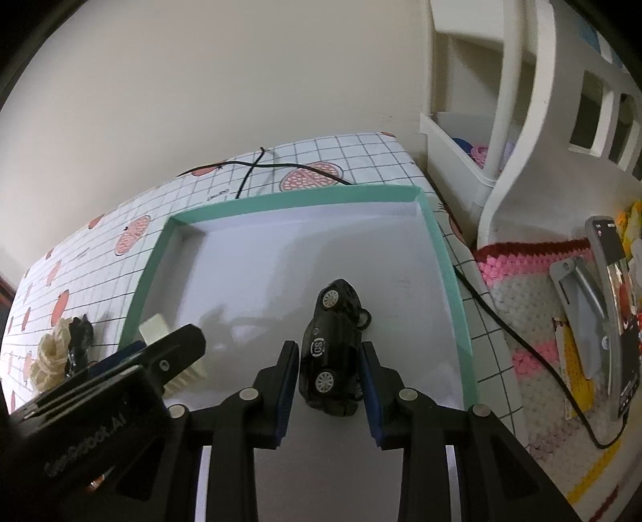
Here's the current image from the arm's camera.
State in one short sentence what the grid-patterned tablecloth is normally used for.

It is normally used to cover and protect a table.

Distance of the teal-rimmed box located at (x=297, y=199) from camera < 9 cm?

No

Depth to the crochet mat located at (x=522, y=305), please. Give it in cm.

14.6

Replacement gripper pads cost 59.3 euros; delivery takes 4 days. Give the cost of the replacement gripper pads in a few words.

59.3 euros

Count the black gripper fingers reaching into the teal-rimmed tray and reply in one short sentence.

There are two gripper fingers.

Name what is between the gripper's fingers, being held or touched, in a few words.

A black toy car.

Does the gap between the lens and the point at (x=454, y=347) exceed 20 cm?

No

